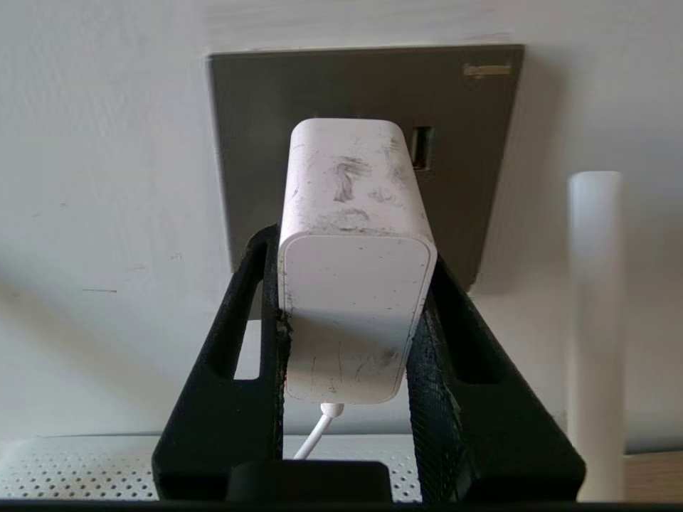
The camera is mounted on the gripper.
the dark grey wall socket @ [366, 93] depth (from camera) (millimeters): 130
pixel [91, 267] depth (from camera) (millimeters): 154
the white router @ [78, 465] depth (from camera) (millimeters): 182
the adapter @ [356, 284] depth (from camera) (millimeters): 92
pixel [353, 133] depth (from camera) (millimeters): 110
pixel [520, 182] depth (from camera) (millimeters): 160
